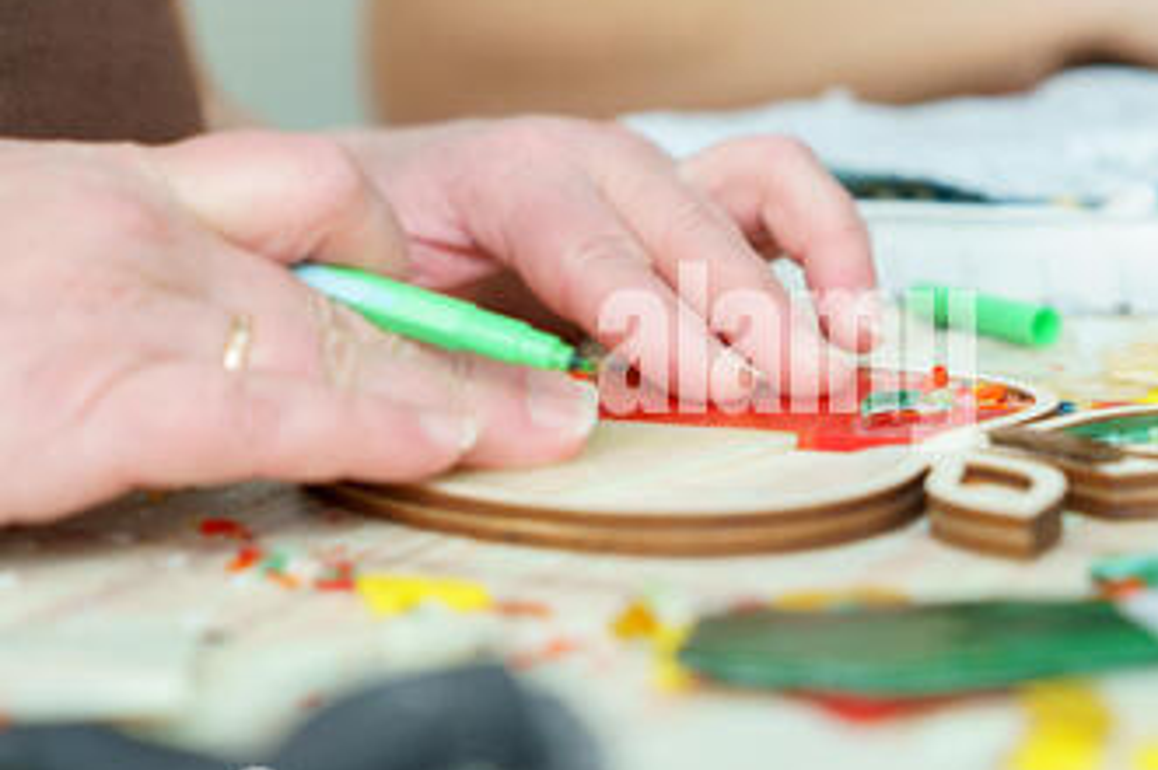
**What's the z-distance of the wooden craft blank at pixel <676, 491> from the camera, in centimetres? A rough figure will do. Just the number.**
51

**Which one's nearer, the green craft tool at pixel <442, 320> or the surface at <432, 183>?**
green craft tool at pixel <442, 320>

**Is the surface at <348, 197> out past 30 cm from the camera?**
Yes.

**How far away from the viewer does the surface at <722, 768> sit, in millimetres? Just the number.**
407

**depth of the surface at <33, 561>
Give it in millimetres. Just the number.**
492

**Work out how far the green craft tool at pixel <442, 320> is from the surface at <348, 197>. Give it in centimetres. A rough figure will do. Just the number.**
3

